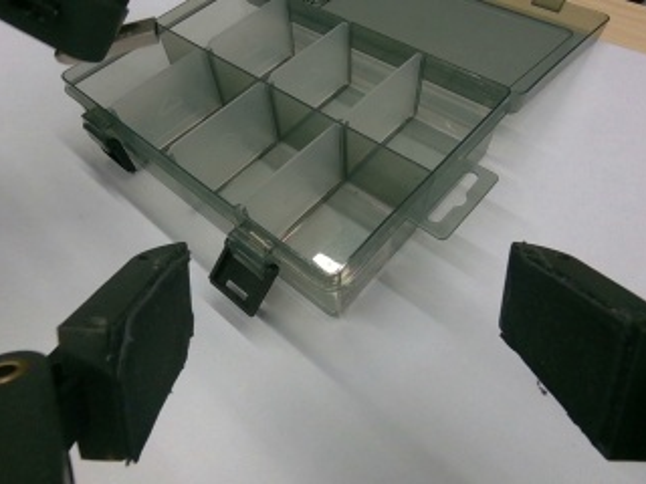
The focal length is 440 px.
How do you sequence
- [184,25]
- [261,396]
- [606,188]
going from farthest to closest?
1. [184,25]
2. [606,188]
3. [261,396]

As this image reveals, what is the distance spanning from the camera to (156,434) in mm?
169

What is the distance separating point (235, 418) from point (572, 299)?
0.137 m

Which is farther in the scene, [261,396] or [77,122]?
[77,122]

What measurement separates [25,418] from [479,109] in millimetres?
223

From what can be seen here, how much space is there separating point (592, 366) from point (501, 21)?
0.297 metres

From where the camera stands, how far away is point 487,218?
215 millimetres

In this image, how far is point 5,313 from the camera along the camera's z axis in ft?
0.658

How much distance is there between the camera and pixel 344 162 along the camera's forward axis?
0.214 m

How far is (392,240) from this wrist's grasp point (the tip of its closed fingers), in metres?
0.073

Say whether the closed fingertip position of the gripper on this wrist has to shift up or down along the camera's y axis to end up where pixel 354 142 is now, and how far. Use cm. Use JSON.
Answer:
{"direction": "up", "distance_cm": 5.2}

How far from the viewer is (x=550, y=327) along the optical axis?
0.256 ft

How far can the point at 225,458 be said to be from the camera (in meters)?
0.163

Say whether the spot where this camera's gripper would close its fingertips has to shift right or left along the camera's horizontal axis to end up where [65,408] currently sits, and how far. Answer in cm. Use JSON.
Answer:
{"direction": "left", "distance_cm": 4.1}

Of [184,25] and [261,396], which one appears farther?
[184,25]

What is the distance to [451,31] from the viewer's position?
0.296 meters

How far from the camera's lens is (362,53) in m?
0.250

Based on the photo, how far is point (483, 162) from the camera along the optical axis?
9.21 inches

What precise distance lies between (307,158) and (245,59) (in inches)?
4.30

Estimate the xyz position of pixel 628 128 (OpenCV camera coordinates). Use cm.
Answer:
(16.6, -6.2, 24.1)

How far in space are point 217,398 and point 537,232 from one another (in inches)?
6.38

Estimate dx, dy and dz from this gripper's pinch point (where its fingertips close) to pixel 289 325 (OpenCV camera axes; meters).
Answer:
(-0.020, 0.030, 0.077)

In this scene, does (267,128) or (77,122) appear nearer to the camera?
(267,128)

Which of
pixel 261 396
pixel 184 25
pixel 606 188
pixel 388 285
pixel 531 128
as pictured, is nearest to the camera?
pixel 261 396

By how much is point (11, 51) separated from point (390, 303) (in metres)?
0.339

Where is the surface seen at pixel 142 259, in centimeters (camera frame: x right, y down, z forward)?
(-3.5, 0.3, 8.5)

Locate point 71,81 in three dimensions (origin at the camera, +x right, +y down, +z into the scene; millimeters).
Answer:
(-137, -88, 234)
